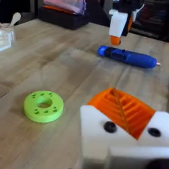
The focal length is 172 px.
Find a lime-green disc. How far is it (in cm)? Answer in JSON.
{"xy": [44, 105], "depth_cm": 39.4}
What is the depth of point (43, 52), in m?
0.625
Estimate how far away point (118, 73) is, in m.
0.558
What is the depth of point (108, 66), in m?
0.592
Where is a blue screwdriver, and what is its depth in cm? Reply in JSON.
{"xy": [127, 55], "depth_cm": 60.0}
